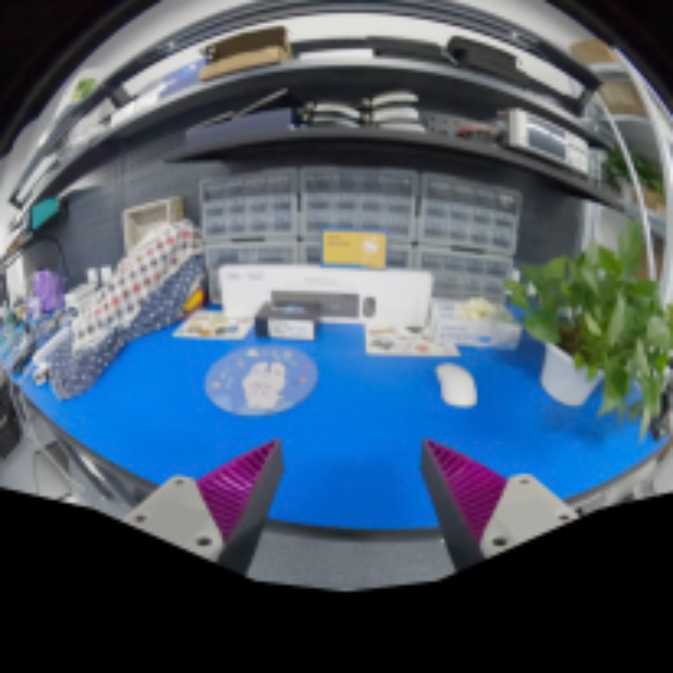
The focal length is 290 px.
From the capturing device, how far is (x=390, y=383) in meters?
0.507

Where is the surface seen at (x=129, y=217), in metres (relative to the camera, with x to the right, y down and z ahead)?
(-0.792, -0.444, 0.788)

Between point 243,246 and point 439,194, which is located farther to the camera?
point 243,246

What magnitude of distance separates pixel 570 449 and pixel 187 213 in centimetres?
121.4

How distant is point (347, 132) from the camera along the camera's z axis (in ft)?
1.408

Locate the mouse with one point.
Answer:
(459,383)

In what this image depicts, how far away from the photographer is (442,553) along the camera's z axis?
32.49 inches

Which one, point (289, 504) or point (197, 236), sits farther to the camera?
point (197, 236)

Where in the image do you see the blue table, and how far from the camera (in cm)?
(341, 442), 39.1 cm

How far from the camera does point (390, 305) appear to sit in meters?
0.676

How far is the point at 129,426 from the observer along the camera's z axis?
1.238 feet

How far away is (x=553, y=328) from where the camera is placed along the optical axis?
39.5 centimetres

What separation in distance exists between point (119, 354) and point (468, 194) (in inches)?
37.76

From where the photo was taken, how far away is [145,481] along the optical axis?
30.0 centimetres

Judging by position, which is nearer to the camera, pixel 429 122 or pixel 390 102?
pixel 390 102

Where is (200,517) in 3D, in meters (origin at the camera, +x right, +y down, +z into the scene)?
(-0.047, 0.062, 0.075)

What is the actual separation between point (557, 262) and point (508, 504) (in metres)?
0.493

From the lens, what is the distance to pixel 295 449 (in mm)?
378

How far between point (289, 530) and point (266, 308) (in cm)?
49.8
